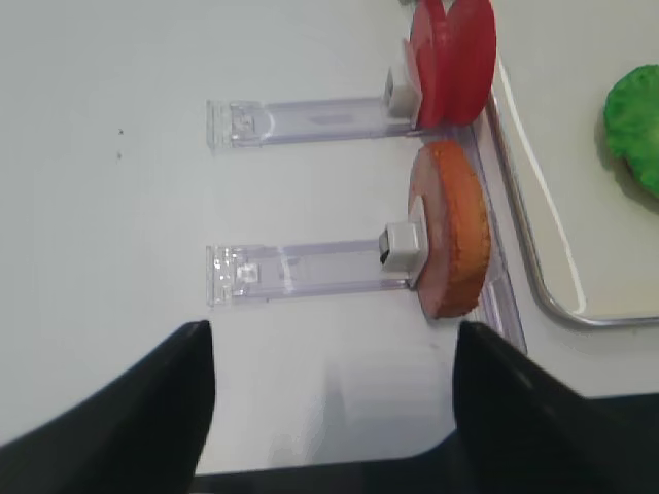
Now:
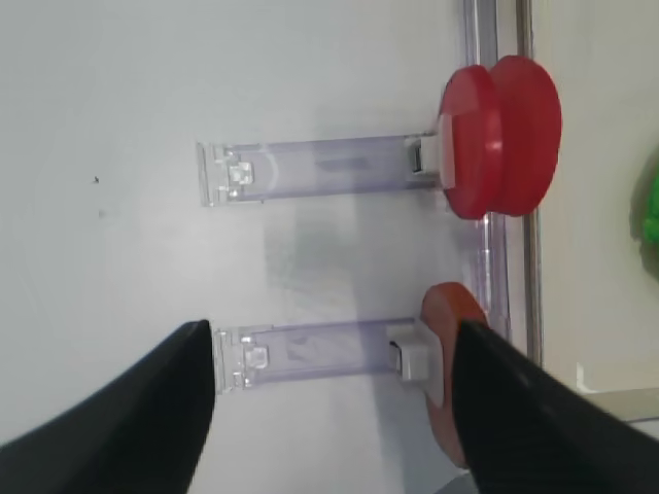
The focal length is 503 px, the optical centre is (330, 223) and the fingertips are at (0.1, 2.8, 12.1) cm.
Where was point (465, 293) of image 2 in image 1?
[447, 146]
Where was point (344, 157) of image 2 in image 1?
[332, 114]
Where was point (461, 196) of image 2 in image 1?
[427, 106]
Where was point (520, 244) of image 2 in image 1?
[498, 175]
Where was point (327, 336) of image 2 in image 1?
[319, 257]
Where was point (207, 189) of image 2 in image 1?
[213, 134]
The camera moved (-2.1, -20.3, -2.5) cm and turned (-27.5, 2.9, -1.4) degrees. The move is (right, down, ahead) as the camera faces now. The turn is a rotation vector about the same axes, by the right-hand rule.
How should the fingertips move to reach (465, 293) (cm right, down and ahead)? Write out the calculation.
Same point in image 1: (447, 146)
Lens distortion: small
With the camera's turn undone = (447, 146) rotated by (27.5, -2.9, 1.4) degrees = (448, -139)
Disparity in y = -139 - 293 = -432 px
Pixels from centre = -139 - 223 = -362 px
Depth = (focal length * move down - pixels from centre * move ahead) / disparity = (503 * (-20.3) - (-362) * (-2.5)) / (-432) = (-10210.9 - 905) / (-432) = -11115.9 / (-432) = 25.7 cm
Right of the camera = (x - centre x) * depth / focal length = (465 - 330) * 25.7 / 503 = 6.9 cm
Down from the camera = (y - centre y) * depth / focal length = (293 - 223) * 25.7 / 503 = 3.6 cm
Offset = (right, down, depth) - fingertips = (6.9, 3.6, 25.7) - (0.1, 2.8, 12.1) = (6.8, 0.8, 13.6) cm
Would the fingertips close on that exact spot? no
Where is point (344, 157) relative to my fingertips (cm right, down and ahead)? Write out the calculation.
Same point in image 1: (332, 114)
Lens distortion: small
With the camera's turn undone = (332, 114) rotated by (27.5, -2.9, 1.4) degrees = (310, -196)
Disparity in y = -196 - 157 = -353 px
Pixels from centre = -196 - 223 = -419 px
Depth = (focal length * move down - pixels from centre * move ahead) / disparity = (503 * (-20.3) - (-419) * (-2.5)) / (-353) = (-10210.9 - 1047.5) / (-353) = -11258.4 / (-353) = 31.9 cm
Right of the camera = (x - centre x) * depth / focal length = (344 - 330) * 31.9 / 503 = 0.9 cm
Down from the camera = (y - centre y) * depth / focal length = (157 - 223) * 31.9 / 503 = -4.2 cm
Offset = (right, down, depth) - fingertips = (0.9, -4.2, 31.9) - (0.1, 2.8, 12.1) = (0.8, -7.0, 19.8) cm
Would the fingertips close on that exact spot? no
